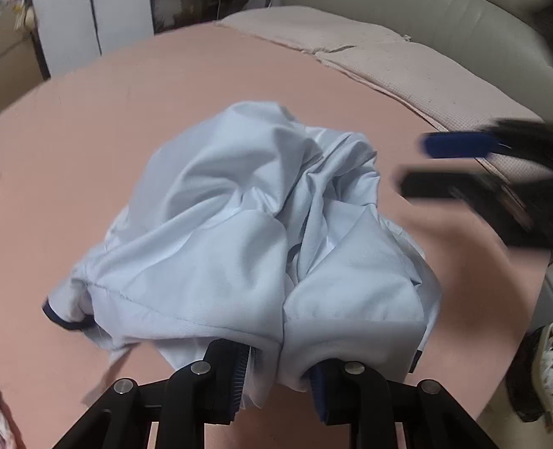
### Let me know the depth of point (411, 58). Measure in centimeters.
Roughly 44.7 centimeters.

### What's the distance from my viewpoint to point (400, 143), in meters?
Roughly 0.317 meters.

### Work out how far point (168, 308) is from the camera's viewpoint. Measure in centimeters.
Roughly 9.8 centimeters.

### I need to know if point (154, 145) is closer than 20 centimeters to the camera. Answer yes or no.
No.

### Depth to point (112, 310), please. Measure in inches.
Roughly 4.8 inches.

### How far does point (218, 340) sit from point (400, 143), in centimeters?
Roughly 33.5 centimeters.

